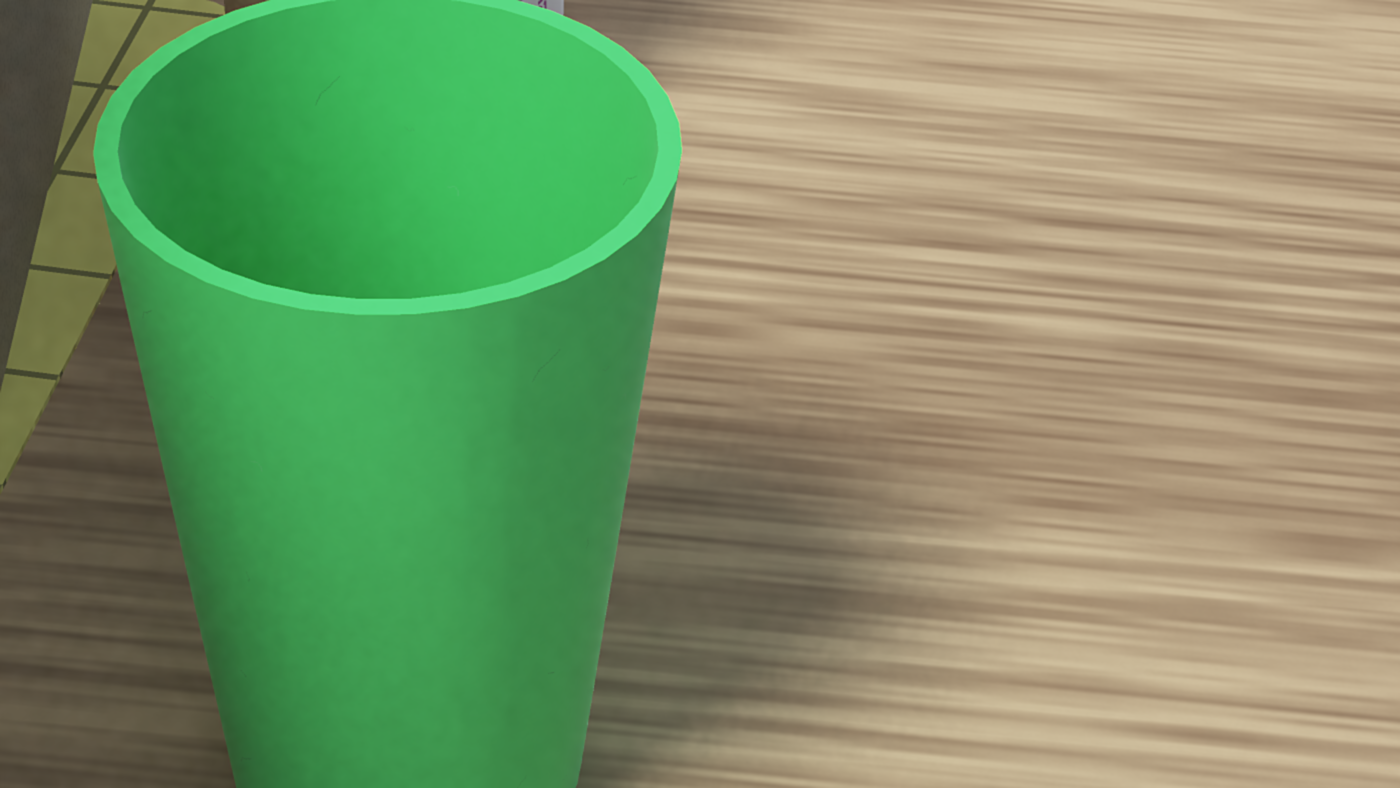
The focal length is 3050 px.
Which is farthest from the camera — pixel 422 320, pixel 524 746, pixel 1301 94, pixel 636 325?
pixel 1301 94

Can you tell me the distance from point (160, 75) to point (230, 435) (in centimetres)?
5.1

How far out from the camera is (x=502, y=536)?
0.391 metres

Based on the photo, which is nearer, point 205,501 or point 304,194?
point 205,501

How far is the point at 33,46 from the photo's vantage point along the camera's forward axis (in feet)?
1.795

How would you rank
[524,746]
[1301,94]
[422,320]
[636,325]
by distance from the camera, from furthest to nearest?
[1301,94]
[524,746]
[636,325]
[422,320]

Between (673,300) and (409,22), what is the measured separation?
0.460 ft

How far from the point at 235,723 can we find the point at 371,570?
0.169 ft

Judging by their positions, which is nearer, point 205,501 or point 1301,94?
point 205,501

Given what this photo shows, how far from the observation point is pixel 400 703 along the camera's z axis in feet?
1.339

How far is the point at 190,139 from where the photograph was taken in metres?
0.407

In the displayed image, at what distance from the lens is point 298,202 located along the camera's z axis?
1.398ft

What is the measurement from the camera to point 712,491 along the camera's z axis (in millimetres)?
507

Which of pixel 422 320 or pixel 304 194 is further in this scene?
pixel 304 194

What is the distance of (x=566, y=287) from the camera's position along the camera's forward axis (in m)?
0.366

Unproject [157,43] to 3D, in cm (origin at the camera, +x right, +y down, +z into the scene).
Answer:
(-10.8, -7.0, 60.5)

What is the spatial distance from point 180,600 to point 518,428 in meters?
0.122

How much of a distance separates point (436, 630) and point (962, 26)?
264mm

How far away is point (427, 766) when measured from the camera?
41.8cm

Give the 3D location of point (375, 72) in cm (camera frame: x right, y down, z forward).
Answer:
(-4.5, -4.4, 41.9)

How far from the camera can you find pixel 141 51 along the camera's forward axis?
602 mm

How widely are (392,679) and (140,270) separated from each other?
0.068m

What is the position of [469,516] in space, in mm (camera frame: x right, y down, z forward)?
(-29, 15, 385)
